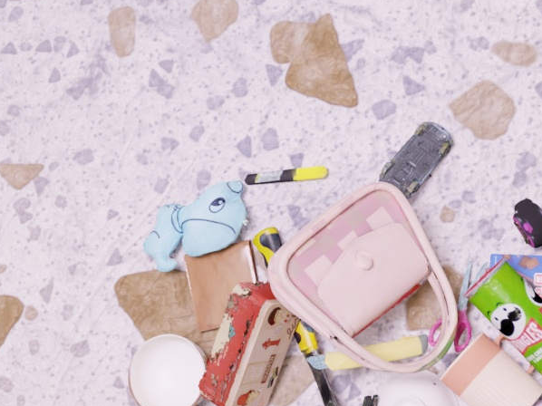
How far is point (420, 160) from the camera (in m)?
1.111
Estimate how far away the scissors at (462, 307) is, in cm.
108.1
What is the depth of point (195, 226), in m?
1.148
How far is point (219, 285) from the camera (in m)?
1.164
